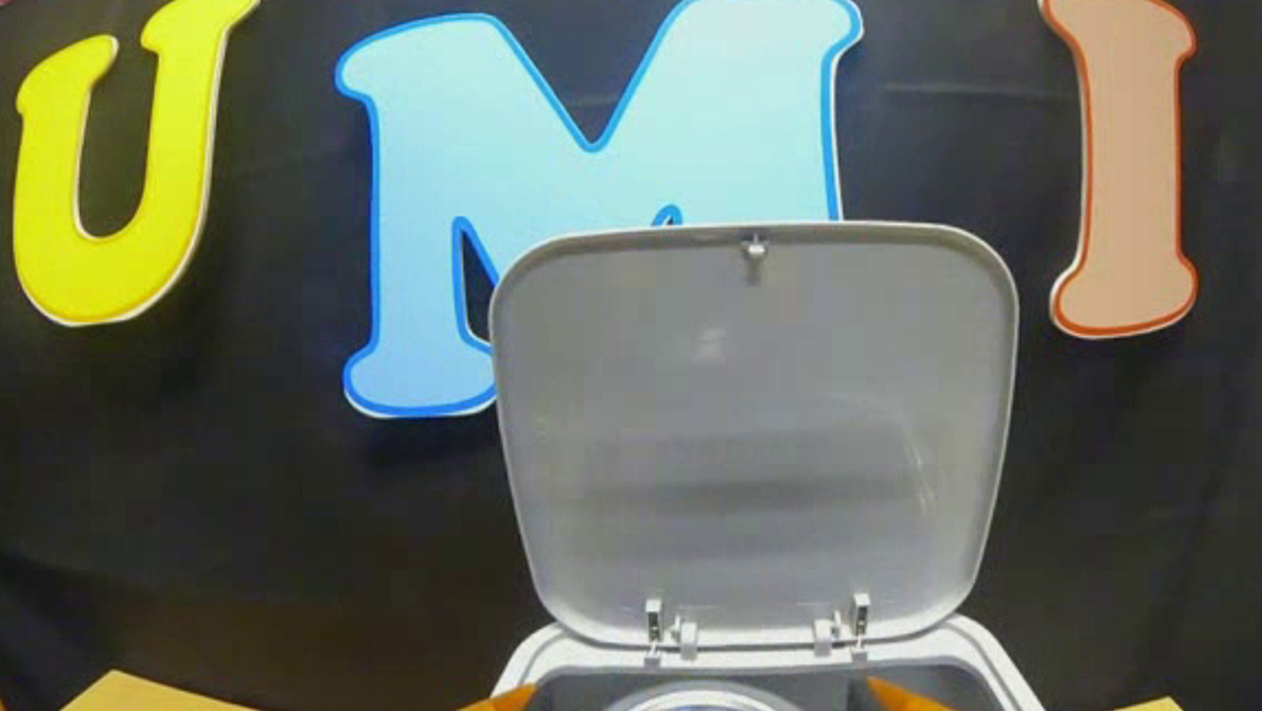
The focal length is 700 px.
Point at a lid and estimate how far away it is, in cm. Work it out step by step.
Position in the image: (753, 372)
Endpoints: (503, 442), (1005, 428)
Apparent size = √((1005 - 503)² + (442 - 428)²) = 502 px
Actual size ≈ 18.9 cm
Depth = focal length × actual size / apparent size = 700 × 18.9 / 502 = 26.4 cm
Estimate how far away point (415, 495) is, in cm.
45.3
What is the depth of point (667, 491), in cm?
26.6
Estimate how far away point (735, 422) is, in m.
0.252
